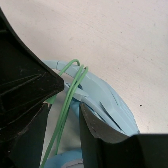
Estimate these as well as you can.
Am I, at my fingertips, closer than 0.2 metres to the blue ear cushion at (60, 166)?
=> yes
